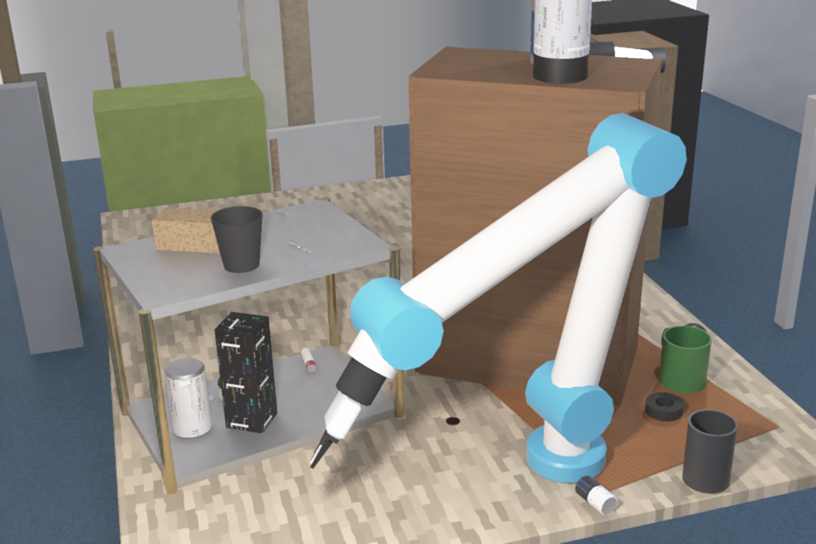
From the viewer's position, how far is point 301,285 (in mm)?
2287

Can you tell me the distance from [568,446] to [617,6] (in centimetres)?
342.0

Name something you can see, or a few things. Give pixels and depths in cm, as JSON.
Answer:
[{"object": "can", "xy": [188, 398], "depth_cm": 169.4}, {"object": "cup", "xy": [238, 237], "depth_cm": 156.8}]

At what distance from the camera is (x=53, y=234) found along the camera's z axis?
3734mm

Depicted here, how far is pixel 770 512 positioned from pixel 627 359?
1427mm

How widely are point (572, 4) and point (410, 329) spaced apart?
57.3cm

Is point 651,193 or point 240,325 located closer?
point 651,193

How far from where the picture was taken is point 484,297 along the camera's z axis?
5.960 ft

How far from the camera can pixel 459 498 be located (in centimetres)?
160.0

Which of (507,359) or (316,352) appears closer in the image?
(507,359)

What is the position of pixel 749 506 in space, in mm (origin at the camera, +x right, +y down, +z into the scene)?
(995, 682, 3012)

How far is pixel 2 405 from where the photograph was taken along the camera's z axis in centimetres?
359.5

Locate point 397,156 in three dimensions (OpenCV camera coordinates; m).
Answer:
(-0.060, -0.652, 5.849)

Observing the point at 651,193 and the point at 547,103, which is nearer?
the point at 651,193

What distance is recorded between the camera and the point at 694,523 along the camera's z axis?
295.0 cm

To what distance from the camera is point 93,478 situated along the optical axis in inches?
126.02

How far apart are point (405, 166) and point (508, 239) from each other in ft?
14.12

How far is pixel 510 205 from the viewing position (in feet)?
5.66
